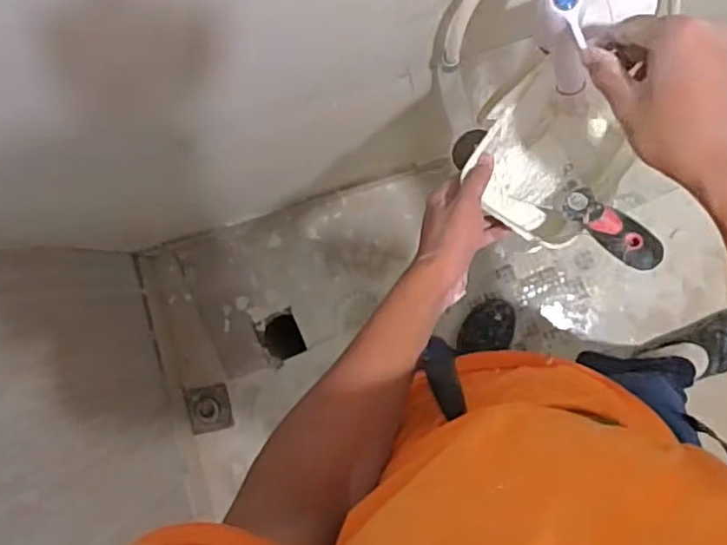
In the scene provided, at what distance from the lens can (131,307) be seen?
140.2 centimetres

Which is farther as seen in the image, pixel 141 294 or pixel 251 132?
pixel 141 294

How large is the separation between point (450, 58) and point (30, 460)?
2.562 feet

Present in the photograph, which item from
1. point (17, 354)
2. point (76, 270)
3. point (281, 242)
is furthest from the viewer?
point (281, 242)

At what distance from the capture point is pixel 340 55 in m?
0.699

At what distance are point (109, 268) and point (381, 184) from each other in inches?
23.60

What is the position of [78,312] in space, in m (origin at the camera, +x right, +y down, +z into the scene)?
(-0.580, 0.082, 1.329)

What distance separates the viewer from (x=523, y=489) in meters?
0.337

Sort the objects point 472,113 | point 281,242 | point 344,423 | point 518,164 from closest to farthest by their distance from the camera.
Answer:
point 344,423
point 518,164
point 472,113
point 281,242

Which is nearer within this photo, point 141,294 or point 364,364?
point 364,364

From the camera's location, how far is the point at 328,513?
45.3cm

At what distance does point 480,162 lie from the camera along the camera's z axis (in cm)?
59.4

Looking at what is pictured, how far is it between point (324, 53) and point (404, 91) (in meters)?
0.180

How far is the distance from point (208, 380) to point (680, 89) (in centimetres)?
127.2

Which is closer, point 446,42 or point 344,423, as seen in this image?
point 344,423

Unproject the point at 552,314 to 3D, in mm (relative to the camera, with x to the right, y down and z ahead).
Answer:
(410, 91, 1392)

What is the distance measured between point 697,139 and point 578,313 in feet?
3.431

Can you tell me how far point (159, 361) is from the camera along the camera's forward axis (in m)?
1.441

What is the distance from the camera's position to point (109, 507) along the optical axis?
1140 mm

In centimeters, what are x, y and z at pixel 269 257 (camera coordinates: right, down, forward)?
(-21.1, -3.4, 145.7)

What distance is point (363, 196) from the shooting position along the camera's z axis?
1.406 metres

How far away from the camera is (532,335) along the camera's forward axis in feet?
4.559

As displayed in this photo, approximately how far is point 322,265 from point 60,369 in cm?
57.5
